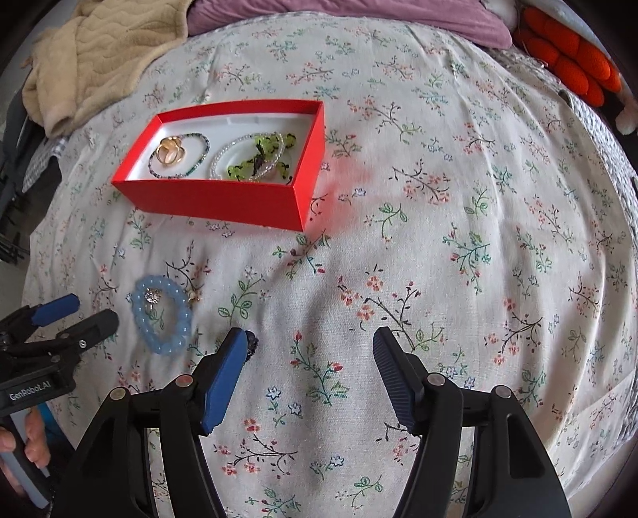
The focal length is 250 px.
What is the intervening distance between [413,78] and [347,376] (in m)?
0.35

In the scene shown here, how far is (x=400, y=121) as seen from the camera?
8.29 inches

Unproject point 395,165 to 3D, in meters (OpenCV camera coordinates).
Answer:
(0.074, -0.093, 0.196)

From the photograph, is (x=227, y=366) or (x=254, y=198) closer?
(x=227, y=366)

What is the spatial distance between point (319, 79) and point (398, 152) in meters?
0.16

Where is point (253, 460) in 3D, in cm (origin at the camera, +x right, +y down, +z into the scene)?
(-4.2, 13.7, 13.3)

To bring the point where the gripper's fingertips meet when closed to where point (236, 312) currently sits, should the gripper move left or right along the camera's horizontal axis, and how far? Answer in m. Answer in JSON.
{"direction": "left", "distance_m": 0.057}

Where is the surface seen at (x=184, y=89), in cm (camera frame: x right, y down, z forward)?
(-20.1, -28.4, 27.0)

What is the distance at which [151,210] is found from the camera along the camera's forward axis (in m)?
0.20

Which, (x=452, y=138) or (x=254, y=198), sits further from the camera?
(x=452, y=138)

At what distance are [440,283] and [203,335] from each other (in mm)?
179

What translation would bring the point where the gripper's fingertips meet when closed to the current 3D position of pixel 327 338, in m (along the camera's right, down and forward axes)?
(0.009, 0.010, 0.029)

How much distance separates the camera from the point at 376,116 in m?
0.21

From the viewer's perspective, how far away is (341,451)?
0.426ft

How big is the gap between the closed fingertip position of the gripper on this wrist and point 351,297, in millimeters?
45

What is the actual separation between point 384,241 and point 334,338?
0.08 meters

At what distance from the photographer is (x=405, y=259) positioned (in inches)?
6.54

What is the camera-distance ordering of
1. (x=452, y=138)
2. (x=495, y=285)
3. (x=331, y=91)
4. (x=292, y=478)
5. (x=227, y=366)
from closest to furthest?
1. (x=227, y=366)
2. (x=292, y=478)
3. (x=495, y=285)
4. (x=452, y=138)
5. (x=331, y=91)

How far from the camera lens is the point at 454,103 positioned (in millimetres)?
212

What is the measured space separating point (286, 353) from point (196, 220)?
137mm

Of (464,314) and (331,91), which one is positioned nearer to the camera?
(464,314)

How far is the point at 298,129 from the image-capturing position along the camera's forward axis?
6.79 inches

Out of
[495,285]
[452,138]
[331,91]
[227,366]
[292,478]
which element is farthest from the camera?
[331,91]

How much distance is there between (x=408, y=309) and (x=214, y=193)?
0.16 meters

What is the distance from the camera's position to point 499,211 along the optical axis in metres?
0.17

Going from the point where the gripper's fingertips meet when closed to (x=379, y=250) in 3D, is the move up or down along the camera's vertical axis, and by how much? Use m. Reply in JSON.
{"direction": "up", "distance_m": 0.050}

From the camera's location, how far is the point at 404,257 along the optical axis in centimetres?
16.6
